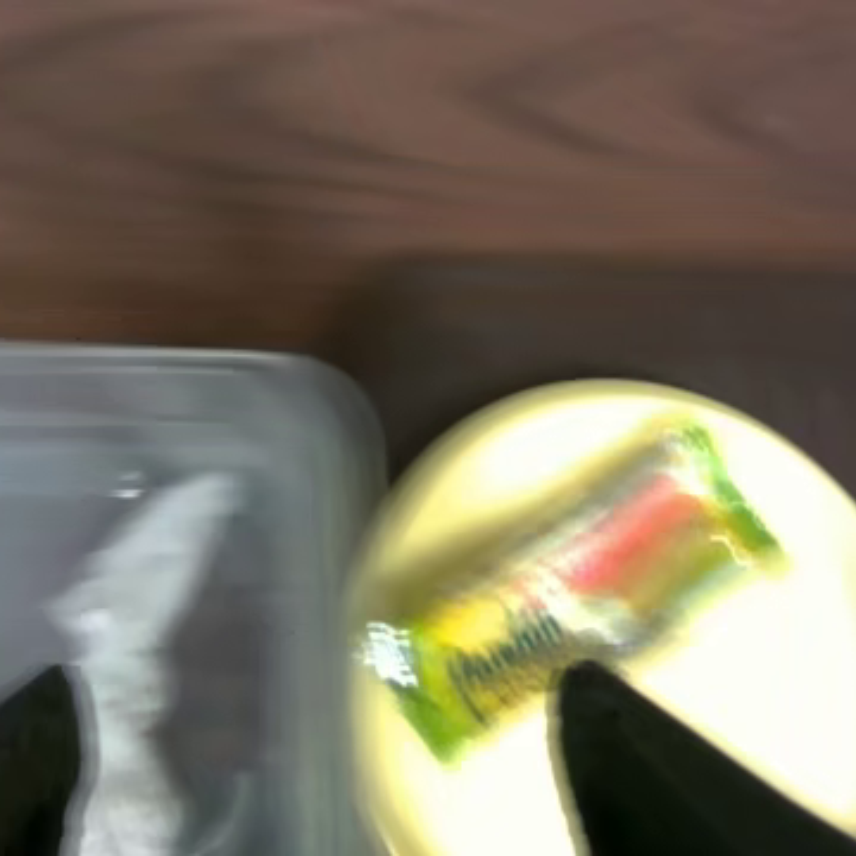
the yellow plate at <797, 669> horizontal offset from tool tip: 16.1 centimeters right
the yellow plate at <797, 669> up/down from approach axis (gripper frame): 11.1 centimeters down
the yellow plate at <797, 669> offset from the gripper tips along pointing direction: 12.3 centimeters
